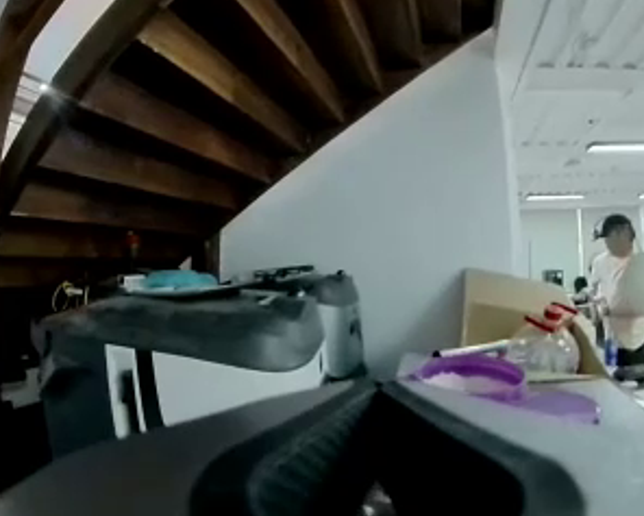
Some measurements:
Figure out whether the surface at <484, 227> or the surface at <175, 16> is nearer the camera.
The surface at <175, 16>.
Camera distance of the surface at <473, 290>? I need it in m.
About 1.49 meters.
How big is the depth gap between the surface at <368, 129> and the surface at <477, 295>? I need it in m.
About 0.26 meters.
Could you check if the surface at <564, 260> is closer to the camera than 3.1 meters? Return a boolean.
False
